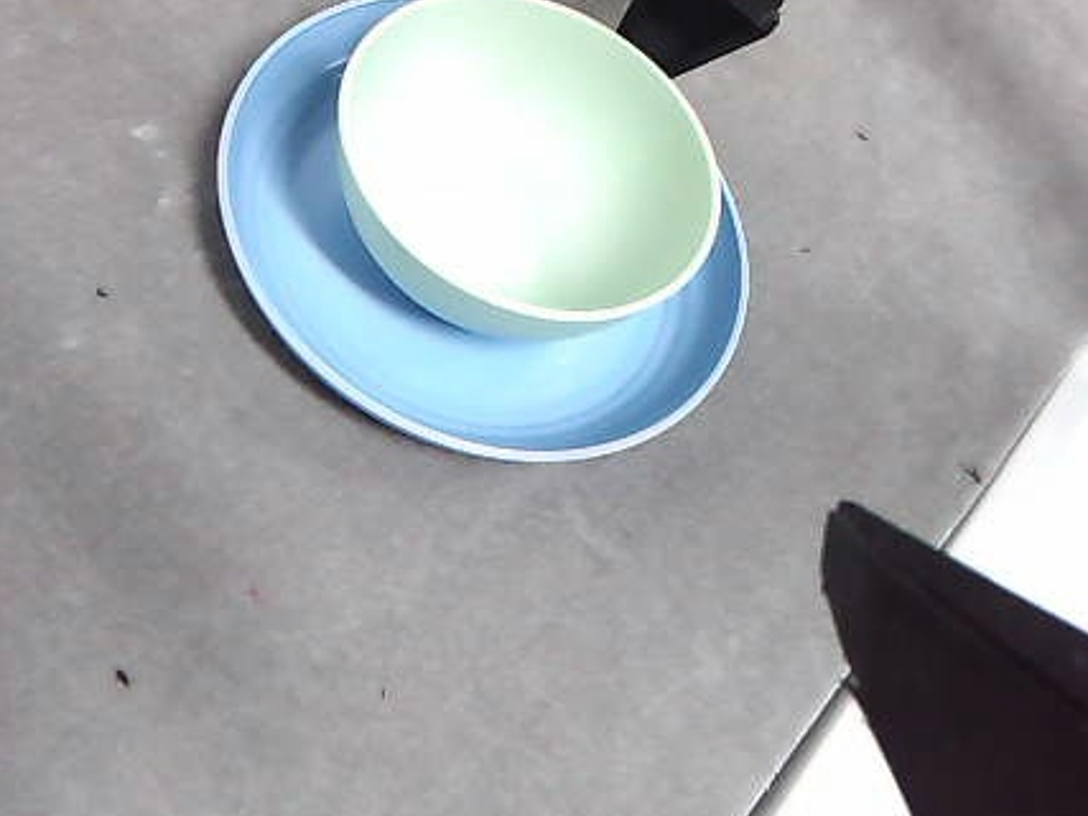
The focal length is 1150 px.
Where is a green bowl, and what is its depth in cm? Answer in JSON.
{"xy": [531, 184], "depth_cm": 45.8}
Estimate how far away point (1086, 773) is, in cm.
8.1
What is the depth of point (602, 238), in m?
0.44
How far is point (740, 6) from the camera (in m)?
0.43
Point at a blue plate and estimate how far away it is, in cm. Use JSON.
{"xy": [526, 401], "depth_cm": 39.9}
